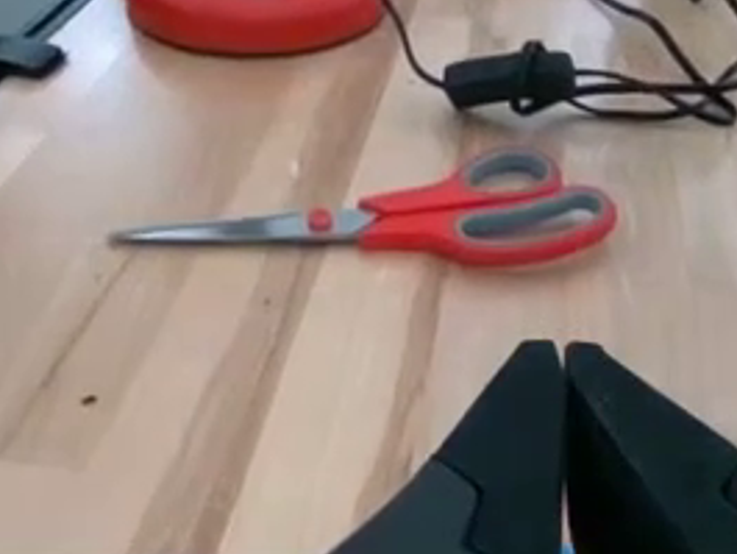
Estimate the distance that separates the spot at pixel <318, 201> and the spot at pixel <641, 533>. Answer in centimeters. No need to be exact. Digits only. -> 31
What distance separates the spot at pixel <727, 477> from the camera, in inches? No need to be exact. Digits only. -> 3
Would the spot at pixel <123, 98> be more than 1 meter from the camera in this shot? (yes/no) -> No.
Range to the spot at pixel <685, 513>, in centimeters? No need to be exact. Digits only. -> 6
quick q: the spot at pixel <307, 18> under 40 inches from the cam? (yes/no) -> Yes.
